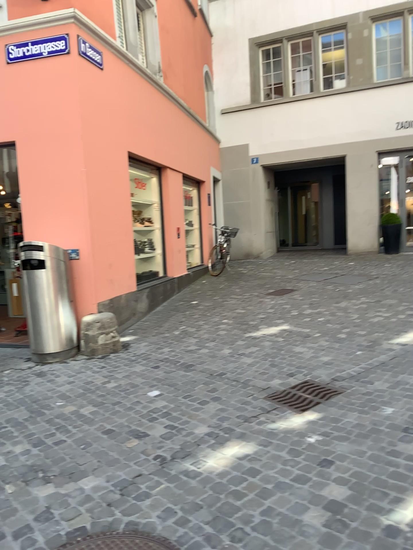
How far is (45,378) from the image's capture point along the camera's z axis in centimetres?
430

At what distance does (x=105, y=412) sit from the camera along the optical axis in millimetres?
3391

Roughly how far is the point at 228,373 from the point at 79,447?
1537 mm

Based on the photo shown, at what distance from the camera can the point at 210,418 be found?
3145 millimetres

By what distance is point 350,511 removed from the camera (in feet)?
6.70

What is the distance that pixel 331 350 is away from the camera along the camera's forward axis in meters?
4.40

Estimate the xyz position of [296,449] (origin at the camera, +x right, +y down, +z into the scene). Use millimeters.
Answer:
(514, 1011, 2639)

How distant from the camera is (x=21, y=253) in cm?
479

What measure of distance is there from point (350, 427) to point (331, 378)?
2.90 feet

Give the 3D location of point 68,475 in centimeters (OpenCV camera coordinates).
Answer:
(-77, 112, 255)

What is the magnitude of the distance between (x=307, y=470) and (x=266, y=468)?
0.70ft

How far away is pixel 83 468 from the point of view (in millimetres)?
2607

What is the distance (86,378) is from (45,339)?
37.3 inches

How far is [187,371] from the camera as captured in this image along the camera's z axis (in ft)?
13.7

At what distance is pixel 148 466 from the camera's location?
2.57 meters

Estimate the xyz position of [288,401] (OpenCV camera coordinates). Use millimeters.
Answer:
(589, 936, 3344)
